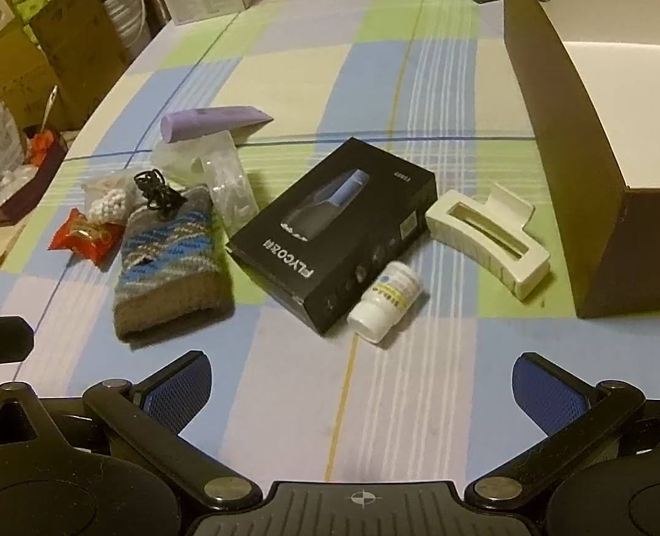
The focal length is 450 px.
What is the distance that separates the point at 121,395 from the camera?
86mm

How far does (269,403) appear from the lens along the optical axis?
27.4 centimetres

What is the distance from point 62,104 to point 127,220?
948 millimetres

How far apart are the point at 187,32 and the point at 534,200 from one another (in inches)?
22.87

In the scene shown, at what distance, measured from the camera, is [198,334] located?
315 millimetres

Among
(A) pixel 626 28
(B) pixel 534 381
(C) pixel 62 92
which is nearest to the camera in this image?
(B) pixel 534 381

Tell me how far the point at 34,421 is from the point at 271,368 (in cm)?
22.4

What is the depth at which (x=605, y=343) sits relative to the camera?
0.242m

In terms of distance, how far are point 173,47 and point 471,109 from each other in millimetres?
464

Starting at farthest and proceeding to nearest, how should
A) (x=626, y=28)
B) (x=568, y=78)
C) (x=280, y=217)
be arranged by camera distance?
(x=626, y=28) > (x=280, y=217) > (x=568, y=78)

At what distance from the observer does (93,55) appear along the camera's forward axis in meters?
1.153

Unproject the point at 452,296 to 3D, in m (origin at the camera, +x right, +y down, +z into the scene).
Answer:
(0.078, 0.018, 0.289)

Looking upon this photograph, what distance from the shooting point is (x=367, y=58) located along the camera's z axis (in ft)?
1.545

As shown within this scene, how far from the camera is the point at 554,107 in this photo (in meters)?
0.271

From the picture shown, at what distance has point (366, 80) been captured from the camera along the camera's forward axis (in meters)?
0.445

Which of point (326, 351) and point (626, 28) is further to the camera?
point (626, 28)

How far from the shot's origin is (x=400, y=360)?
272 millimetres

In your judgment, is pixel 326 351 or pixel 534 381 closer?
pixel 534 381

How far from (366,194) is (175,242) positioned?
0.146m

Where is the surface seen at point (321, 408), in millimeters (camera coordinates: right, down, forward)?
(-5, 83, 265)

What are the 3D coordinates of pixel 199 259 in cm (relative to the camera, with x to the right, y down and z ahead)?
(-9.2, -0.6, 32.0)

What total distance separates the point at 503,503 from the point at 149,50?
29.30 inches

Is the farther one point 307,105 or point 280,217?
point 307,105
